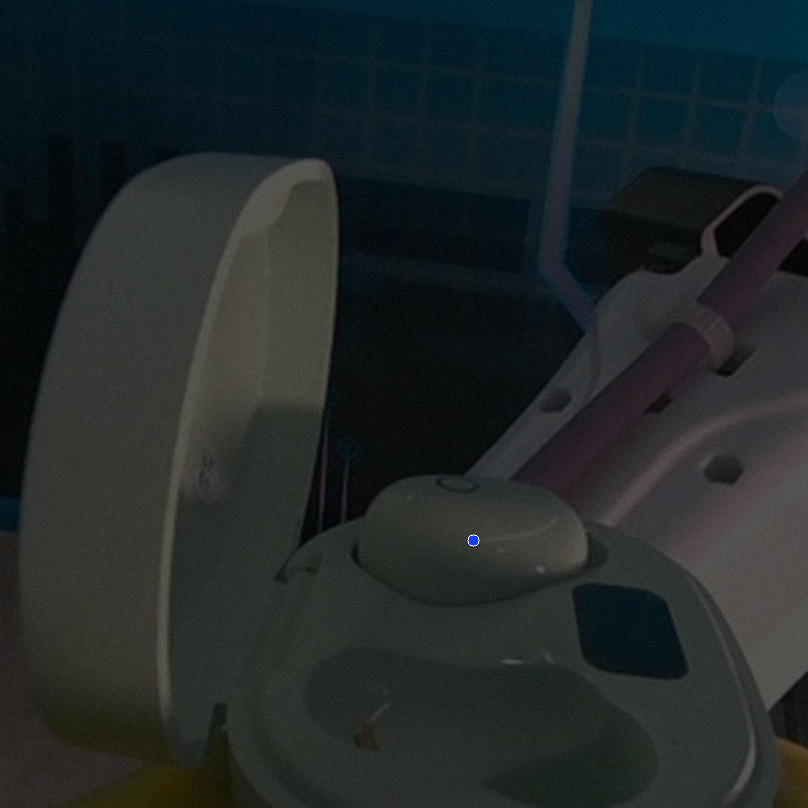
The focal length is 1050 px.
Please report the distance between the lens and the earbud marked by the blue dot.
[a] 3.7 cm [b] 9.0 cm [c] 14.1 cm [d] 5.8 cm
b
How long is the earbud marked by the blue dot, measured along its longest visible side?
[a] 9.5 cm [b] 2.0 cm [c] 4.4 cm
b
